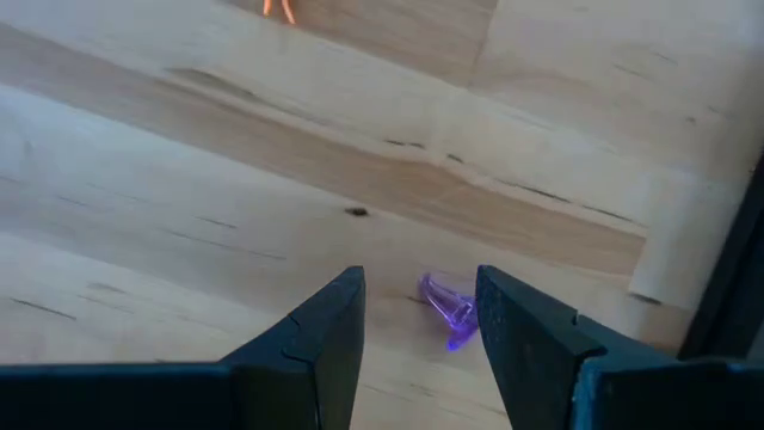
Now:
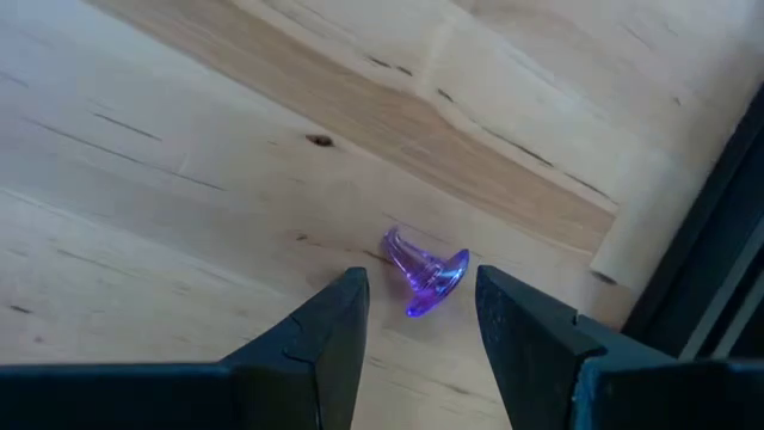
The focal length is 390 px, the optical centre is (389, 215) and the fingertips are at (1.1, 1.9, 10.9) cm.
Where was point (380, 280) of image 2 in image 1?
[420, 320]
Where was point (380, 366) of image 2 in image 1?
[431, 395]
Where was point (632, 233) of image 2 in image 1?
[668, 252]
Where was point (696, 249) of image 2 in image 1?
[746, 261]
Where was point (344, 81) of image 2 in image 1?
[368, 163]
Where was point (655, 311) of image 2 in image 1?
[712, 328]
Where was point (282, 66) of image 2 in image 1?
[319, 160]
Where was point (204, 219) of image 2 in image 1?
[271, 281]
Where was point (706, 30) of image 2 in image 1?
[705, 51]
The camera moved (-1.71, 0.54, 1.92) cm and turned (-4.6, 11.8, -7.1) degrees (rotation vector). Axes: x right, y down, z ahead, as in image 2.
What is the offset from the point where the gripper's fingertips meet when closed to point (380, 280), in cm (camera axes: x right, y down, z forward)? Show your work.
Same point in image 1: (420, 320)
Lens distortion: small
Without the rotation = (420, 320) rotated by (4.6, -11.8, 7.1) degrees = (328, 286)
Disparity in x = 328 - 380 = -52 px
Pixels from centre = 328 - 389 = -61 px
Depth = (focal length * move right - pixels from centre * move ahead) / disparity = (390 * (-1.71) - (-61) * 1.92) / (-52) = (-666.9 - (-117.12)) / (-52) = -549.78 / (-52) = 10.6 cm
Right of the camera = (x - centre x) * depth / focal length = (380 - 389) * 10.6 / 390 = -0.2 cm
Down from the camera = (y - centre y) * depth / focal length = (280 - 215) * 10.6 / 390 = 1.8 cm
Offset = (right, down, depth) - fingertips = (-0.2, 1.8, 10.6) - (1.1, 1.9, 10.9) = (-1.3, -0.1, -0.3) cm
Is that point where the fingertips would close? yes
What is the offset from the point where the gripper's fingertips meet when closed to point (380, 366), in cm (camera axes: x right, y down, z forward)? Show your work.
Same point in image 1: (431, 395)
Lens distortion: small
Without the rotation = (431, 395) rotated by (4.6, -11.8, 7.1) degrees = (330, 358)
Disparity in x = 330 - 380 = -50 px
Pixels from centre = 330 - 389 = -59 px
Depth = (focal length * move right - pixels from centre * move ahead) / disparity = (390 * (-1.71) - (-59) * 1.92) / (-50) = (-666.9 - (-113.28)) / (-50) = -553.62 / (-50) = 11.1 cm
Right of the camera = (x - centre x) * depth / focal length = (380 - 389) * 11.1 / 390 = -0.3 cm
Down from the camera = (y - centre y) * depth / focal length = (366 - 215) * 11.1 / 390 = 4.3 cm
Offset = (right, down, depth) - fingertips = (-0.3, 4.3, 11.1) - (1.1, 1.9, 10.9) = (-1.4, 2.4, 0.2) cm
Is that point where the fingertips would close? no
